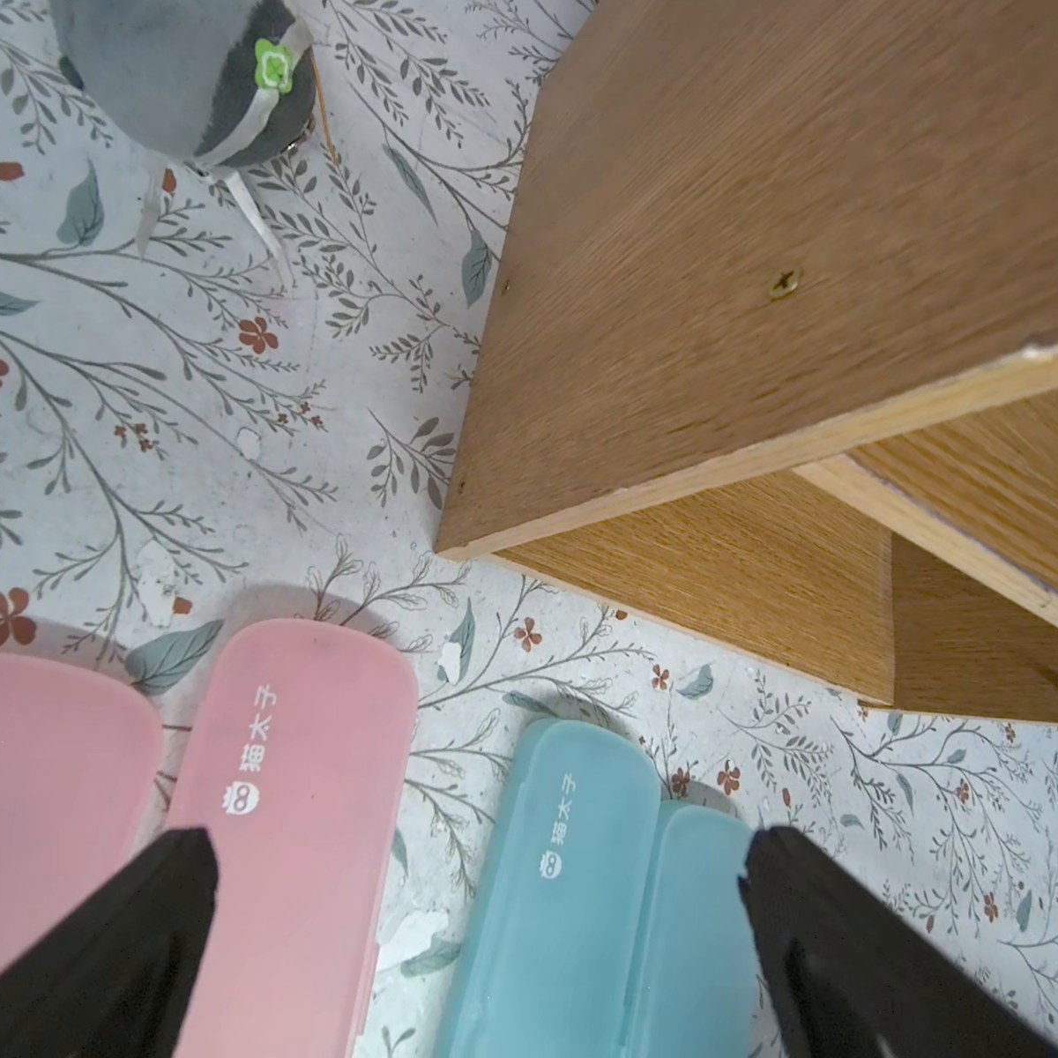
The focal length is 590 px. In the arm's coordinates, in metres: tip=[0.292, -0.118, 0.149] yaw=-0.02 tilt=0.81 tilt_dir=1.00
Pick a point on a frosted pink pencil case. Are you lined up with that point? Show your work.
Frosted pink pencil case: at (293, 769)
Spot straight below the gripper: (322, 751)
Error right in the picture ≈ -0.009 m
Error up in the picture ≈ -0.004 m
Picture right, in the arm's axes = (cos(yaw), sin(yaw)) = (cos(-0.02), sin(-0.02)) = (1.000, -0.020)
Picture up, in the arm's axes = (-sin(yaw), cos(yaw)) = (0.020, 1.000)
Move = error right × picture right + error up × picture up = -0.009 × (1.000, -0.020) + (-0.004) × (0.020, 1.000) = (-0.009, -0.004) m
New position = tip + move = (0.292, -0.118) + (-0.009, -0.004) = (0.283, -0.122) m
Distance to move = √((-0.009)² + (-0.004)²) = 0.010 m
Lined up (within 0.02 m)? 0.010 < 0.02, so yes
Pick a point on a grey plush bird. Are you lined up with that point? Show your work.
Grey plush bird: at (198, 75)
Spot straight below the gripper: (322, 751)
Error right in the picture ≈ -0.055 m
Error up in the picture ≈ 0.196 m
Picture right, in the arm's axes = (cos(yaw), sin(yaw)) = (cos(-0.02), sin(-0.02)) = (1.000, -0.020)
Picture up, in the arm's axes = (-sin(yaw), cos(yaw)) = (0.020, 1.000)
Move = error right × picture right + error up × picture up = -0.055 × (1.000, -0.020) + 0.196 × (0.020, 1.000) = (-0.051, 0.197) m
New position = tip + move = (0.292, -0.118) + (-0.051, 0.197) = (0.241, 0.079) m
Distance to move = √((-0.051)² + 0.197²) = 0.203 m
Lined up (within 0.02 m)? 0.203 ≥ 0.02, so no
